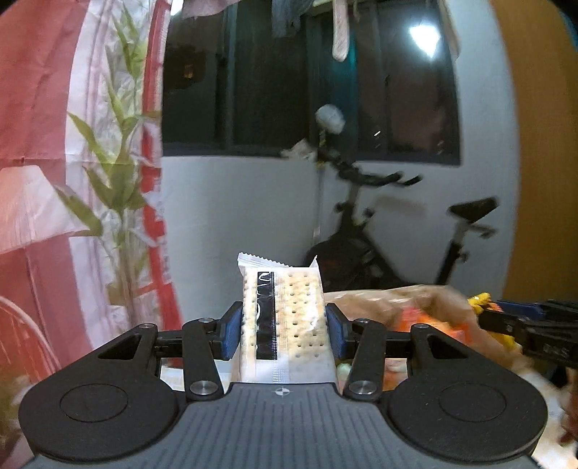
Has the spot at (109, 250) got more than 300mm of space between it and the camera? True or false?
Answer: True.
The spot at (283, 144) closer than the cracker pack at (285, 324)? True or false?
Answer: False.
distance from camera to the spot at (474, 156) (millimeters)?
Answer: 1050mm.
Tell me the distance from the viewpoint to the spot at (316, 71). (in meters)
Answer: 1.681m.
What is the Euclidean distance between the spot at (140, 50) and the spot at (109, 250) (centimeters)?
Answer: 51.9cm.
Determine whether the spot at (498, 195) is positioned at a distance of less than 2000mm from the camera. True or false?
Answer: True.
